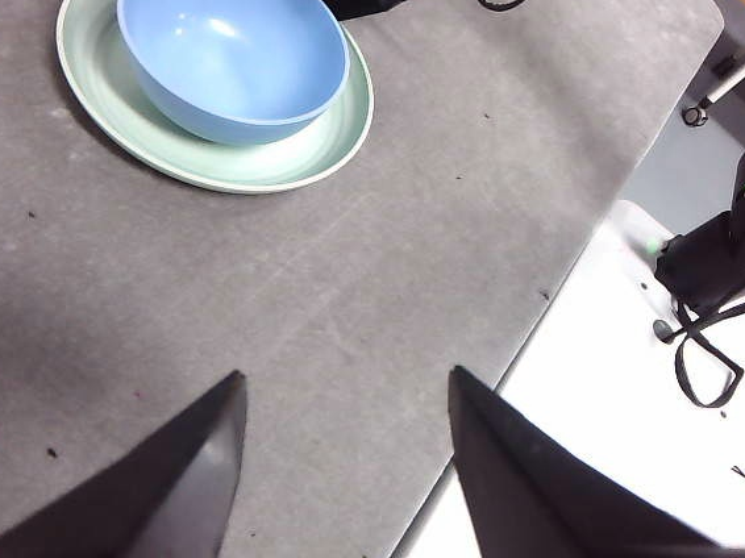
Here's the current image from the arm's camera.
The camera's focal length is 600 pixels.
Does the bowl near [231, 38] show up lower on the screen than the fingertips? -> no
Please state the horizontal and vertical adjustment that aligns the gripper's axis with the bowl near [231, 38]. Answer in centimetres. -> left 8cm, then up 6cm
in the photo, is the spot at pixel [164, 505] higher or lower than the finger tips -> lower
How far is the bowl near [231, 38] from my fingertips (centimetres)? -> ~35cm
